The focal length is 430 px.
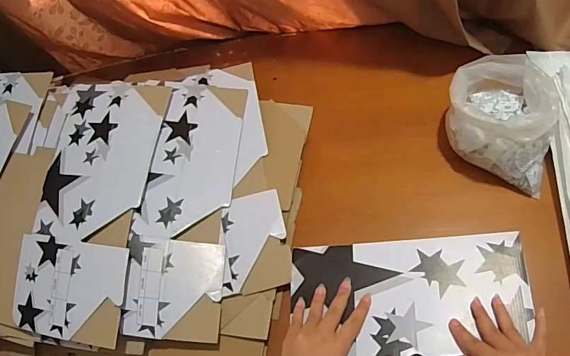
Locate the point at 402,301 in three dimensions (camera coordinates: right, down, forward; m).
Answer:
(0.127, 0.137, 0.453)

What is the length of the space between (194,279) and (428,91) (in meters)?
0.49

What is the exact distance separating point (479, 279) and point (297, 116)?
1.334ft

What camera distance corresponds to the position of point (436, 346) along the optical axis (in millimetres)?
414

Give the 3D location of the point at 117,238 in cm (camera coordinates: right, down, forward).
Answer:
(-24.5, 8.1, 58.6)

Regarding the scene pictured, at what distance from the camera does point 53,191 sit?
1.998ft

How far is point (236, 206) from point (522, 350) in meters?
0.44

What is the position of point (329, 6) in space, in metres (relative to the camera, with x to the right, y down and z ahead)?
(0.067, -0.306, 0.731)

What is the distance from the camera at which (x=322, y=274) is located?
0.49 metres

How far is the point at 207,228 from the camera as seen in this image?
24.77 inches

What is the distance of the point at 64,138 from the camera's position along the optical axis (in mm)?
654

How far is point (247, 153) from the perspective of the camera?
0.69 m

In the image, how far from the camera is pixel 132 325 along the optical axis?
55.5 centimetres

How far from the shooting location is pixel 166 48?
0.96 m

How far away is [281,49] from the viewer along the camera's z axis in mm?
834
